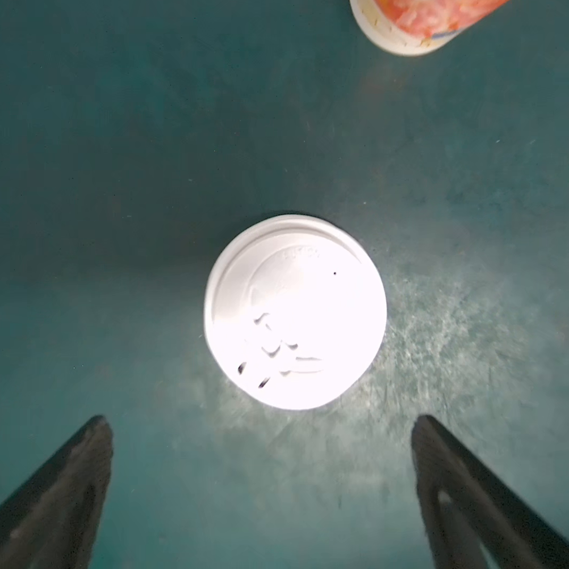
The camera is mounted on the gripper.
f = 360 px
how wide the white lid is? (in centimetres) A rough figure will do.
=> I'd estimate 9 centimetres.
Looking at this photo, what's the depth of the white lid? (in centimetres) A rough figure will do.
=> The white lid sits about 17 centimetres away.
